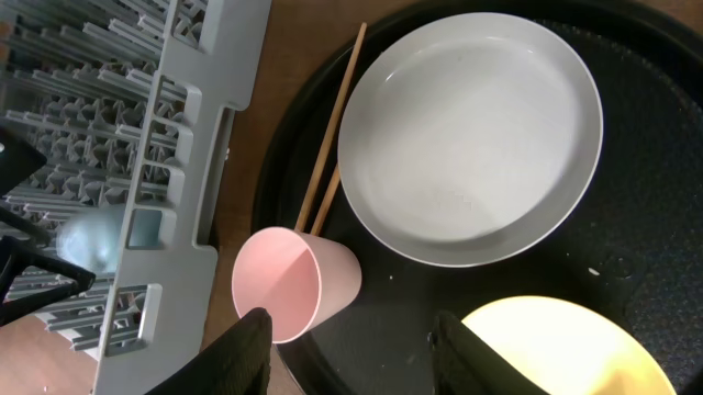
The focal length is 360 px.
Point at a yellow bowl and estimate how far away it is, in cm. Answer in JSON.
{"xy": [572, 351], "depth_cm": 22.3}
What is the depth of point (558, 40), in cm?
22.8
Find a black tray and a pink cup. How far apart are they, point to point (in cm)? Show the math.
Black tray: pixel (631, 234), depth ≈ 21.9 cm
Pink cup: pixel (297, 274), depth ≈ 28.5 cm
Gap across the image ≈ 22.0 cm
Depth gap = 28.5 - 21.9 = 6.6 cm
Straight-line distance = sqrt(gap across the image^2 + depth gap^2) = sqrt(22.0^2 + 6.6^2) = 23.0 cm
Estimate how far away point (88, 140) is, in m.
0.508
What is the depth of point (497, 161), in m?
0.261
